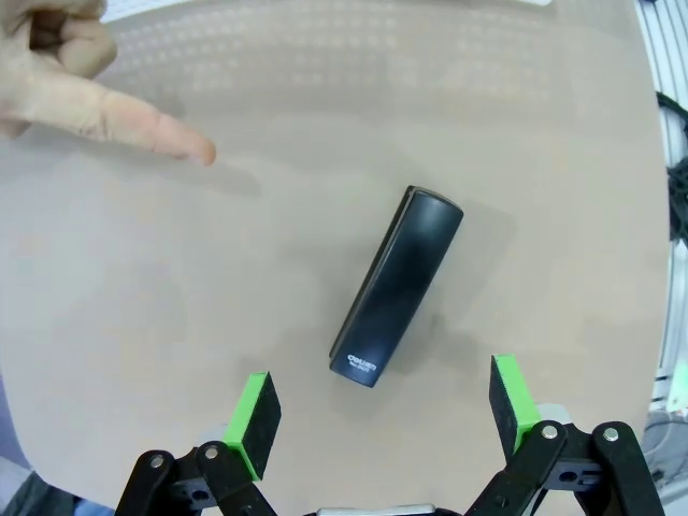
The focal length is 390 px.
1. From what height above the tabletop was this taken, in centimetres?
24.3
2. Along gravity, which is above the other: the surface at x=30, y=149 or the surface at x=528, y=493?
surface at x=528, y=493
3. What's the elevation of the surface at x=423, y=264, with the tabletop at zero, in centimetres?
4.8
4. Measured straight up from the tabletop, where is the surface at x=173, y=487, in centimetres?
16.2
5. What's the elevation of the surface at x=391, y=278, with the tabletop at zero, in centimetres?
4.5
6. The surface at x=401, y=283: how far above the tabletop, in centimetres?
4.5
